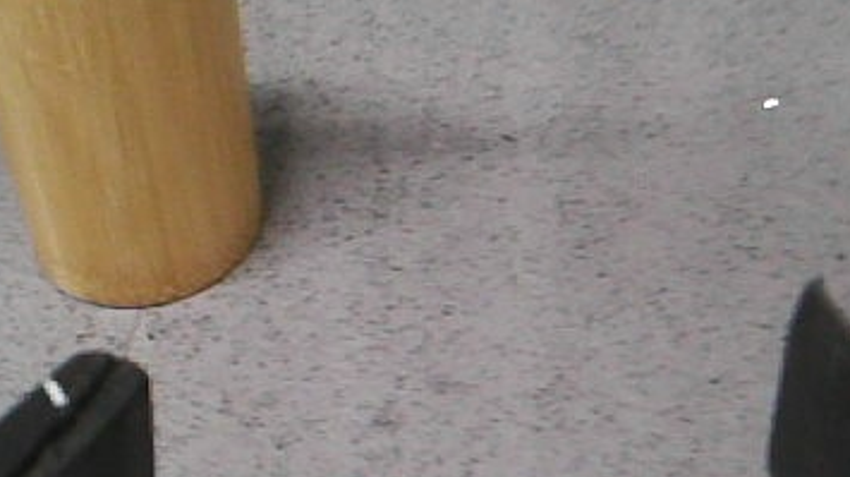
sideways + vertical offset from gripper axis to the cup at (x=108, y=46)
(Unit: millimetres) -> You'd move 94 mm left and 28 mm down.
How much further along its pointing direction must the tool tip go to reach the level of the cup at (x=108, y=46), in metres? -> 0.21 m or so.
